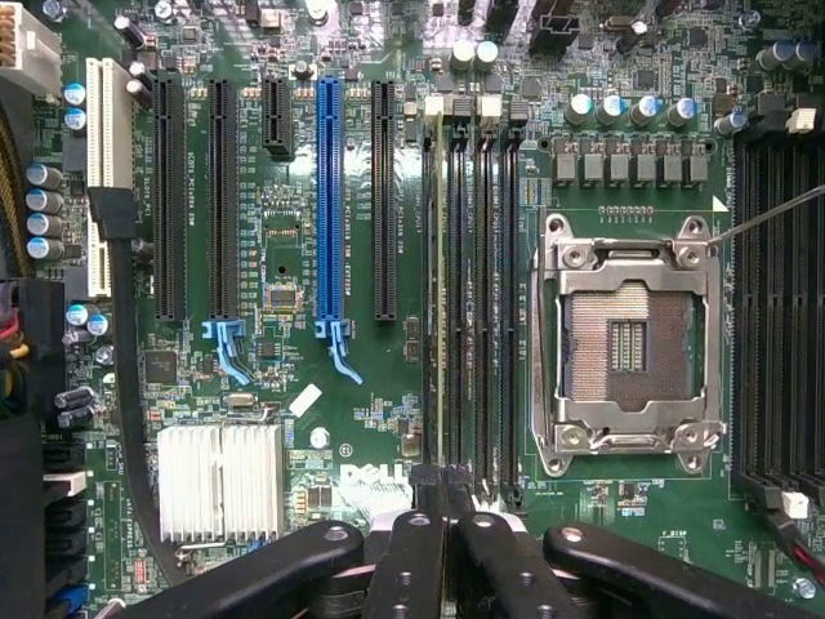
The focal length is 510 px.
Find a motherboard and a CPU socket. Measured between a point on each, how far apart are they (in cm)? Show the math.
Motherboard: at (428, 225), depth ≈ 19.7 cm
CPU socket: at (625, 315), depth ≈ 19.9 cm
Offset in the image plane ≈ 8.5 cm
Depth offset = 19.9 − 19.7 = 0.2 cm
Total distance = √(offset in the image plane² + depth offset²) = √(8.5² + 0.2²) = 8.5 cm
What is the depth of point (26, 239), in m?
0.191
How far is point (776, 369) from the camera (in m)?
0.202
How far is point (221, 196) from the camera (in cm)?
19.5
